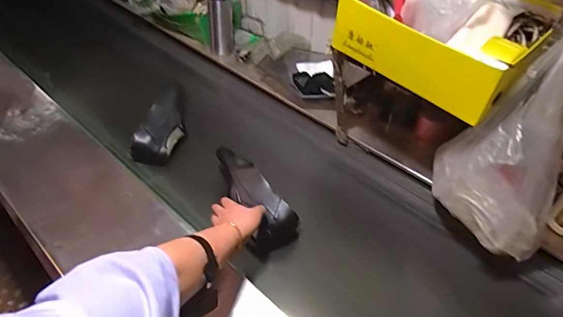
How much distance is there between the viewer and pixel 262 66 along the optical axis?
47.27 inches

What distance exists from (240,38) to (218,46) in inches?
4.38

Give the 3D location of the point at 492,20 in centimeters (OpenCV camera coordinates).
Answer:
(37.5, -24.5, 69.0)

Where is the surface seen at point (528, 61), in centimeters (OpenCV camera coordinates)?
(38.4, -15.1, 60.3)

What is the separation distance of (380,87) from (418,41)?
0.390m

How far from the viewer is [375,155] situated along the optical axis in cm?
99.3

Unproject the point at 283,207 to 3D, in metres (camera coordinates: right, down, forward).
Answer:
(0.004, 0.100, 0.786)

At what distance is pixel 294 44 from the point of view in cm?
126.0

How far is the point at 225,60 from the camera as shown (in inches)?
51.77

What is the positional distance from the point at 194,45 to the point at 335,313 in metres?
0.997

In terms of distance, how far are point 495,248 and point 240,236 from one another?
17.84 inches

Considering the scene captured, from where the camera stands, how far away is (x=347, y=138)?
1.023 meters

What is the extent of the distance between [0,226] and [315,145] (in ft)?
4.729

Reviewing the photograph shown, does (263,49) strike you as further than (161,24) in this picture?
No

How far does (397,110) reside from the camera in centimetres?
111.3

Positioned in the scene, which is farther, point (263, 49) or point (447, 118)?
point (263, 49)

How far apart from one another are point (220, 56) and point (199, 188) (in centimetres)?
53.9

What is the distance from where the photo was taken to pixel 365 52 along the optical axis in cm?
77.1

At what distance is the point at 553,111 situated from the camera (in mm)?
592

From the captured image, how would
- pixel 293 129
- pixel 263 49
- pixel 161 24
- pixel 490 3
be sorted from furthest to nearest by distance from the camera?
1. pixel 161 24
2. pixel 263 49
3. pixel 293 129
4. pixel 490 3

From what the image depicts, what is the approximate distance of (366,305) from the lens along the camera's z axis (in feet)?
2.639

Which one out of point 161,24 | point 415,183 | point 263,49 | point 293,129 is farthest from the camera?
point 161,24
